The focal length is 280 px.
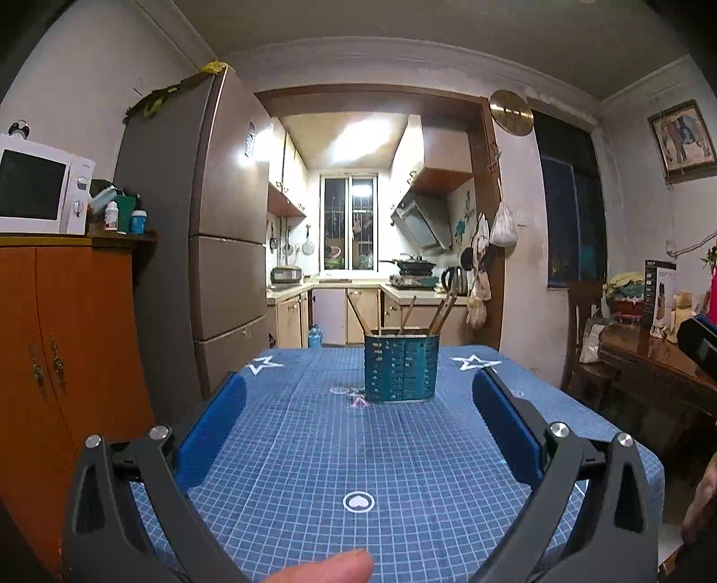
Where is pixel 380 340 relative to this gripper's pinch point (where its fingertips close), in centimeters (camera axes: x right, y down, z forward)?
(3.7, 4.6, 37.9)

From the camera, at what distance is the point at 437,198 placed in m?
2.332

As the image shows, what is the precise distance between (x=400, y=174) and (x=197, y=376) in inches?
100.85

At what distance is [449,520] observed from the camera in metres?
0.215

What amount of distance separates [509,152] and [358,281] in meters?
2.382

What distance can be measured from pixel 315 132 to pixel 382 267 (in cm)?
200.6

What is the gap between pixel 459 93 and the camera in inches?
52.55

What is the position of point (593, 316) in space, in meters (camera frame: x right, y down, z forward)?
(1.632, 0.139, 1.406)

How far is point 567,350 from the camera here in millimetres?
1524

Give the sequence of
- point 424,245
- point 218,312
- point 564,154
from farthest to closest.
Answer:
1. point 424,245
2. point 564,154
3. point 218,312

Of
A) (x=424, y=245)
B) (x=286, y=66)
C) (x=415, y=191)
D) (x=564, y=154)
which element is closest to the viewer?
(x=286, y=66)

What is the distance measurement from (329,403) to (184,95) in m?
1.247

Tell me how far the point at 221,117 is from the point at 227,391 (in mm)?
1063

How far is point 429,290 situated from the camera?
2.208 metres

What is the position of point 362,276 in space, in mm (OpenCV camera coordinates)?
(27, -272, 3736)

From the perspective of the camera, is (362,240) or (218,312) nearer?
(218,312)

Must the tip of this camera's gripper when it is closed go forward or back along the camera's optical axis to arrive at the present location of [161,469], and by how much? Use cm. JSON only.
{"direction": "back", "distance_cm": 8.1}

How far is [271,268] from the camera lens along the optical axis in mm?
3280

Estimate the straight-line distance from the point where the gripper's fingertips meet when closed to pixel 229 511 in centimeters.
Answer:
27.4

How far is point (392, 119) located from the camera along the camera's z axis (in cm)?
211.6

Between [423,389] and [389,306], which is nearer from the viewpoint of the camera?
[423,389]

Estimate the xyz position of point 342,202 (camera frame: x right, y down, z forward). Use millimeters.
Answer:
(-259, -1309, 3682)

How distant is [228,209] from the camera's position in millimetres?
917

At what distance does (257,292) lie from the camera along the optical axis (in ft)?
4.027

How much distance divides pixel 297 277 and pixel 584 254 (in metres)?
3.012

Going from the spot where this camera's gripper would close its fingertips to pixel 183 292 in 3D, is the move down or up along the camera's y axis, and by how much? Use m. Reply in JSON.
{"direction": "up", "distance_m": 0.051}

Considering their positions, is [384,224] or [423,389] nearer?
[423,389]
